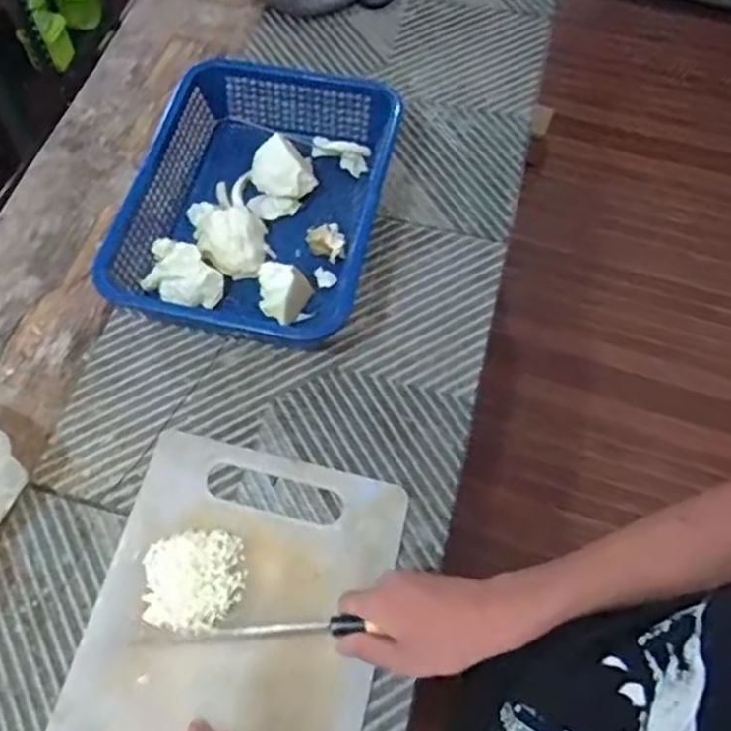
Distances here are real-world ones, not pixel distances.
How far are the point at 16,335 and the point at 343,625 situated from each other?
464mm

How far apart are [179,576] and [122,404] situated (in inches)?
7.30

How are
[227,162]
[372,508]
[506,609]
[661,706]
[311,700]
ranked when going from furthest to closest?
[227,162] > [372,508] > [311,700] > [506,609] > [661,706]

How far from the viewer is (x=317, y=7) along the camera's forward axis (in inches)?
36.67

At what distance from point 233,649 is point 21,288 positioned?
45.6 cm

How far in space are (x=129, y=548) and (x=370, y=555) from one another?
219 mm

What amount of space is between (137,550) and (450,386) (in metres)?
0.341

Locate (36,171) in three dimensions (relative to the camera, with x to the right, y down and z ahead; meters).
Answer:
(-0.406, -0.239, 0.828)

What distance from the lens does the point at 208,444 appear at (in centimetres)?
68.5

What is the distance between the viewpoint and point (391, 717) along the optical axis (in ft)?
1.967

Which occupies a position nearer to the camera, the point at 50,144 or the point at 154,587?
the point at 154,587

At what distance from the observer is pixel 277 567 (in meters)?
0.639

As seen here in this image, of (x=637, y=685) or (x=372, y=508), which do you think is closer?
(x=637, y=685)

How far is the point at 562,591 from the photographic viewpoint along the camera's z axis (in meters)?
0.525

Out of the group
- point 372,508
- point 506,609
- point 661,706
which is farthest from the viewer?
point 372,508

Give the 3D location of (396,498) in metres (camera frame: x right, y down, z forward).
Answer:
(0.028, 0.123, 0.669)

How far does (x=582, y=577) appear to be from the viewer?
52.8 centimetres

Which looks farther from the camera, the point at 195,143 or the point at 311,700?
the point at 195,143

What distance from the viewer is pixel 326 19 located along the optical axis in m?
0.933

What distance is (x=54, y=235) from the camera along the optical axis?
0.796 m

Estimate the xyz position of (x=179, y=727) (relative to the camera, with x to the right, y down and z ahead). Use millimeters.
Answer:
(-153, 295, 582)

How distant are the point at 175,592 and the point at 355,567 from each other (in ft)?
0.524

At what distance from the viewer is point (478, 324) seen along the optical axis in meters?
0.773
